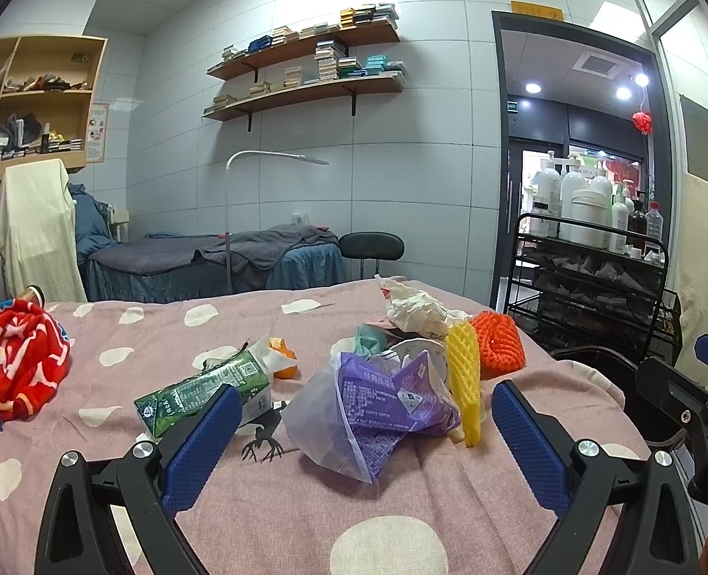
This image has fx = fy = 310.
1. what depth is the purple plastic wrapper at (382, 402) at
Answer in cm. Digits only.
19.7
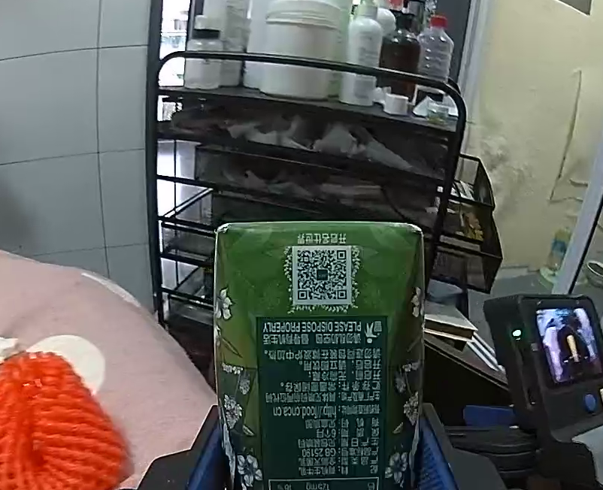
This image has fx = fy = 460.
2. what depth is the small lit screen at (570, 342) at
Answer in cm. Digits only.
22.3
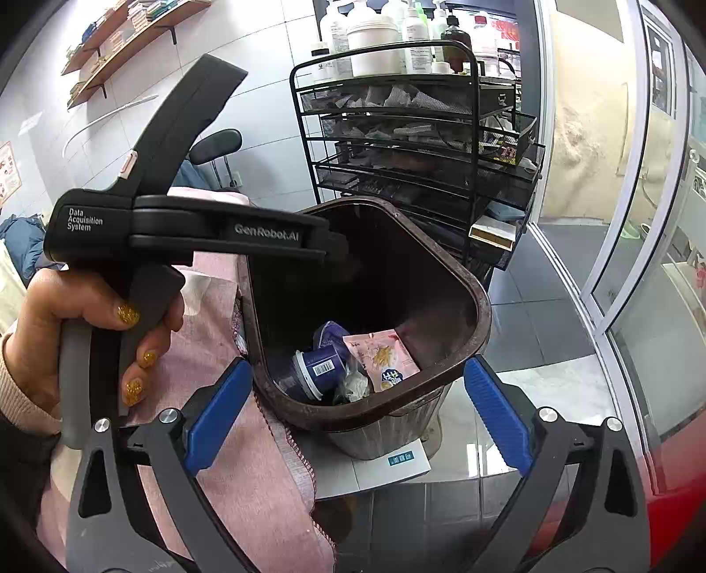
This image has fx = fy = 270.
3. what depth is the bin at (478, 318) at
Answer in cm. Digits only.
20.5
